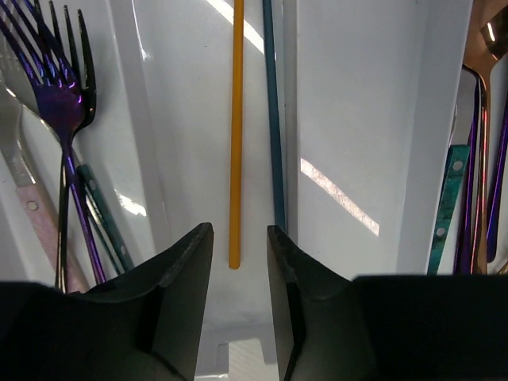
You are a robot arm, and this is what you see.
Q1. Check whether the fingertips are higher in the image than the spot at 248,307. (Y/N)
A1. Y

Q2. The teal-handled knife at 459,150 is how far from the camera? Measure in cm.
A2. 18.8 centimeters

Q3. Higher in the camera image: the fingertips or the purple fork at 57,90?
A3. the purple fork at 57,90

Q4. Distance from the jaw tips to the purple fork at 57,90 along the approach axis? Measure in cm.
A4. 5.5 centimeters

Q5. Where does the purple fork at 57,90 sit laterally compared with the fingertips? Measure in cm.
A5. 9.1 centimeters to the left

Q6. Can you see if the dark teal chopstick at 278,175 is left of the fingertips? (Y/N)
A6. N

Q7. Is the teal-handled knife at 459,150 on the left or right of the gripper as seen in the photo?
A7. right

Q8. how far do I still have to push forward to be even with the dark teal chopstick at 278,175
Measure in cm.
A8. 4.8 centimeters

